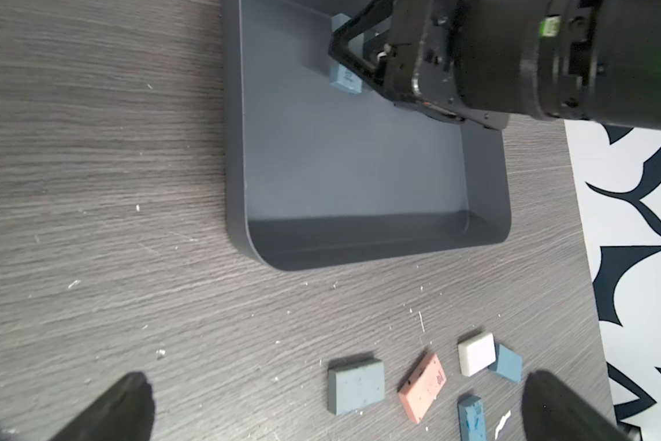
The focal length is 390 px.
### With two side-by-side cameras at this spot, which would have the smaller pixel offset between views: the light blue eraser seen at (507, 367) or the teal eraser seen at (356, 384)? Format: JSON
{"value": "the light blue eraser"}

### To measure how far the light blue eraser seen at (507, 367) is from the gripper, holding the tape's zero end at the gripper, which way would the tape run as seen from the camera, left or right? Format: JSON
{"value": "right"}

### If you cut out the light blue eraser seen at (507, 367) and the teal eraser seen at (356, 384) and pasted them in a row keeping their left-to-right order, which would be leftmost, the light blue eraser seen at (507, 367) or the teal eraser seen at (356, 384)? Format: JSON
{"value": "the teal eraser"}

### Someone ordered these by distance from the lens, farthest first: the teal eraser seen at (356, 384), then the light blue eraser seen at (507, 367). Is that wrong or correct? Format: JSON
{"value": "wrong"}

